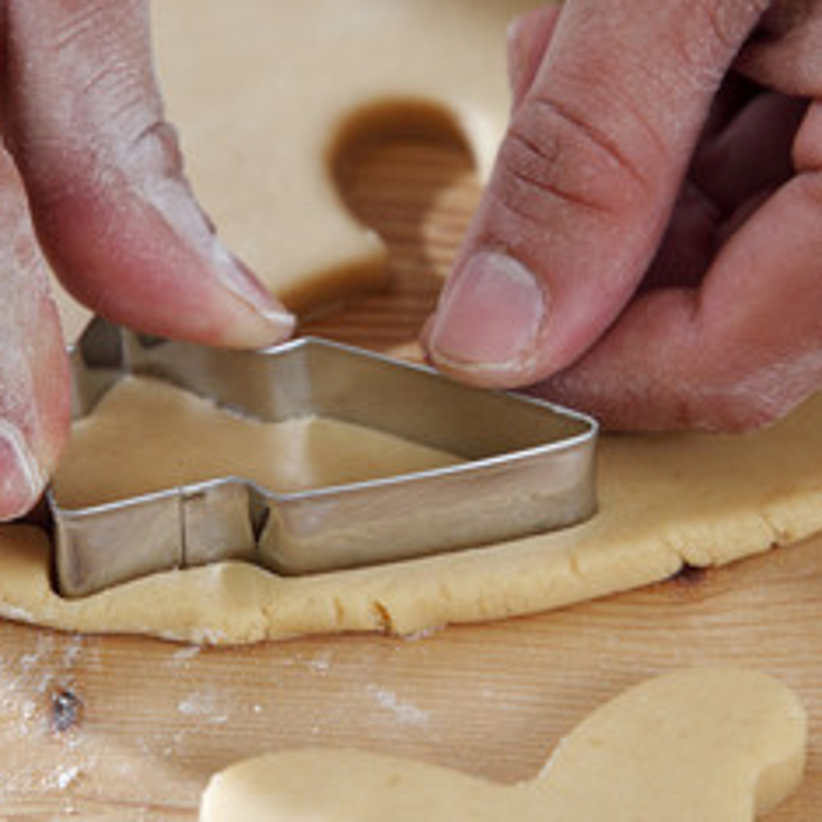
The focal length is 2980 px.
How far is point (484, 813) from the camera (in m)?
0.298
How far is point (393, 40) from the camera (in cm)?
40.7
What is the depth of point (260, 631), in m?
0.324
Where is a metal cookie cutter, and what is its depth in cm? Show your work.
Position in the image: (327, 522)
Edges: (47, 494), (592, 459)
Size in the image = √((592 - 47)² + (494 - 459)²) = 546 px
True size ≈ 6.0 cm
Distance = focal length × true size / size in the image = 2980 × 6.0 / 546 = 32.7 cm
